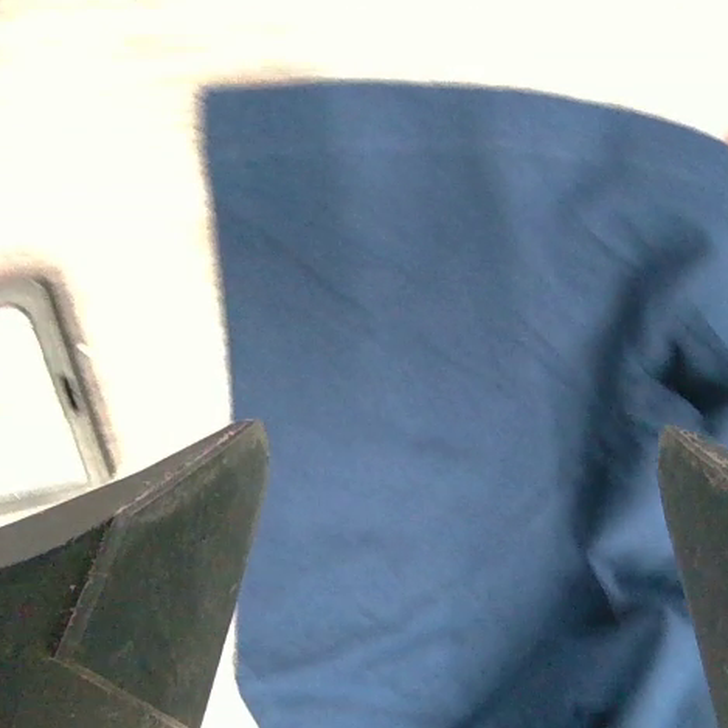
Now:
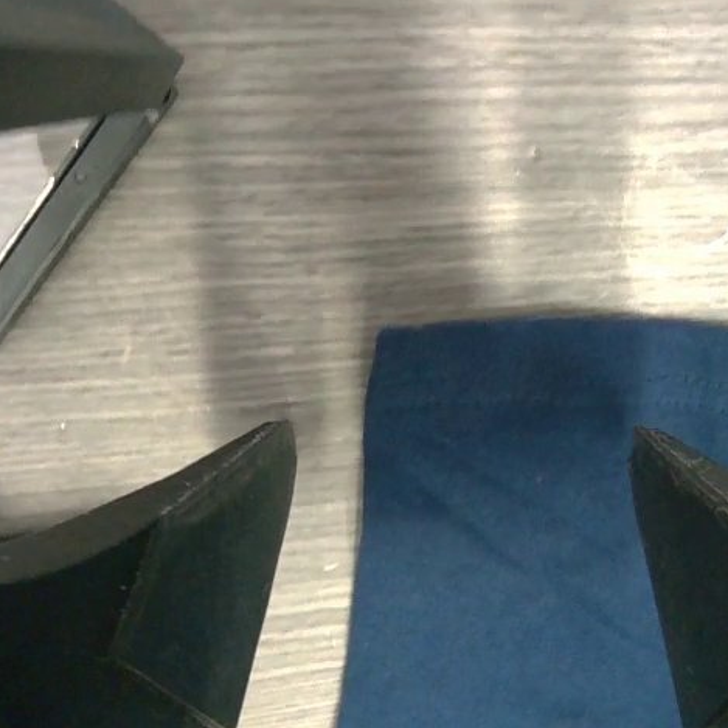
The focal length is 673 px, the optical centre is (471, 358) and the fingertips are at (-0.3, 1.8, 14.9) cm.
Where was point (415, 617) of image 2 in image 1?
[278, 355]
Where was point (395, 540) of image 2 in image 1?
[249, 283]
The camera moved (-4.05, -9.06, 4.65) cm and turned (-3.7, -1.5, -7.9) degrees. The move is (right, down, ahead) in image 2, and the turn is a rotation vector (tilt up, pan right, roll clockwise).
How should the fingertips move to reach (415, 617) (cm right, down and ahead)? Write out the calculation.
Match in image 1: (278, 355)
Lens distortion: small
With the camera's turn undone = (278, 355) rotated by (3.7, 1.5, 7.9) degrees = (301, 287)
Parallax in y = 287 - 617 = -330 px
Pixels from centre = 287 - 358 = -71 px
Depth = (focal length * move down - pixels from centre * move ahead) / parallax = (673 * (-9.06) - (-71) * 4.65) / (-330) = (-6097.38 - (-330.15)) / (-330) = -5767.23 / (-330) = 17.5 cm
Right of the camera = (x - centre x) * depth / focal length = (415 - 471) * 17.5 / 673 = -1.5 cm
Down from the camera = (y - centre y) * depth / focal length = (617 - 358) * 17.5 / 673 = 6.7 cm
From the fingertips = (right, down, depth) - fingertips = (-1.5, 6.7, 17.5) - (-0.3, 1.8, 14.9) = (-1.2, 4.9, 2.6) cm
Would the fingertips close on that exact spot? no
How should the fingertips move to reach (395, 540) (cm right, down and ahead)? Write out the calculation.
Match in image 1: (249, 283)
Lens distortion: small
With the camera's turn undone = (249, 283) rotated by (3.7, 1.5, 7.9) degrees = (281, 211)
Parallax in y = 211 - 540 = -329 px
Pixels from centre = 211 - 358 = -147 px
Depth = (focal length * move down - pixels from centre * move ahead) / parallax = (673 * (-9.06) - (-147) * 4.65) / (-329) = (-6097.38 - (-683.55)) / (-329) = -5413.83 / (-329) = 16.5 cm
Right of the camera = (x - centre x) * depth / focal length = (395 - 471) * 16.5 / 673 = -1.9 cm
Down from the camera = (y - centre y) * depth / focal length = (540 - 358) * 16.5 / 673 = 4.5 cm
From the fingertips = (right, down, depth) - fingertips = (-1.9, 4.5, 16.5) - (-0.3, 1.8, 14.9) = (-1.6, 2.7, 1.6) cm
Would the fingertips close on that exact spot? no
